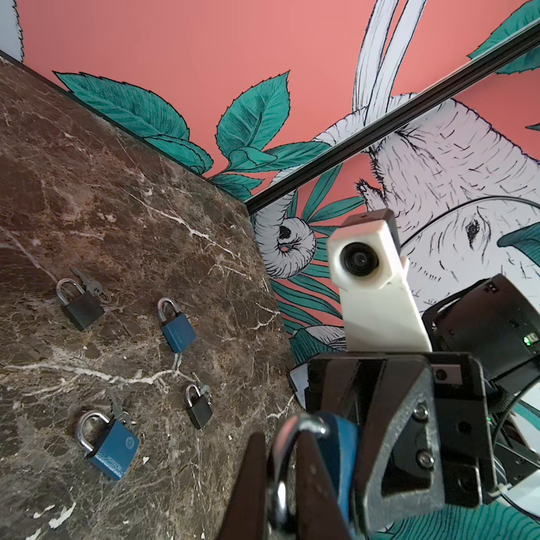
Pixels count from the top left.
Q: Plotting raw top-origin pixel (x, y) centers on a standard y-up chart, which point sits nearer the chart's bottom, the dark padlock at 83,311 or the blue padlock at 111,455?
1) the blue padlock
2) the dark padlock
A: 2
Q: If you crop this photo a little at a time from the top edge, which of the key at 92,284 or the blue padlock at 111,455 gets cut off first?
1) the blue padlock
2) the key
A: 2
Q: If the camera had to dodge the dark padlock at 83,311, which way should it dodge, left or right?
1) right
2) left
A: 1
